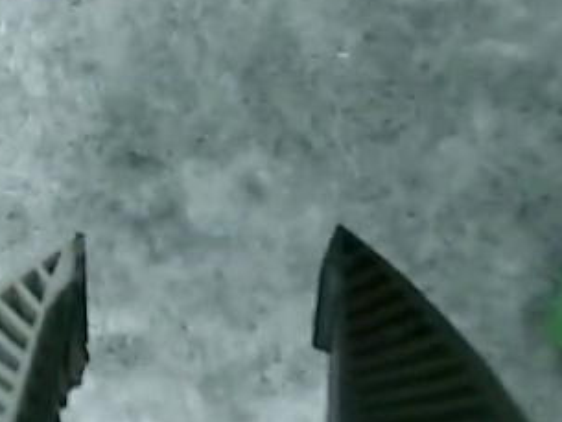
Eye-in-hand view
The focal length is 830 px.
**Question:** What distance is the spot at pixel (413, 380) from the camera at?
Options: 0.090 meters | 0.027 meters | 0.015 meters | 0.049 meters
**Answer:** 0.090 meters

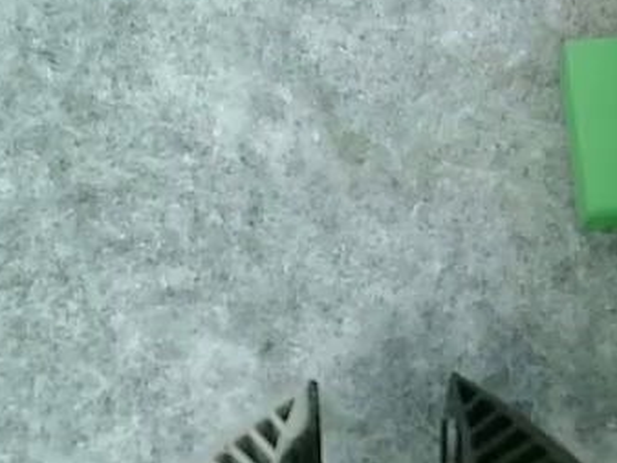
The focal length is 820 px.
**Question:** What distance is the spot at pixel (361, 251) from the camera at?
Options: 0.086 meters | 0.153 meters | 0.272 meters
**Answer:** 0.153 meters

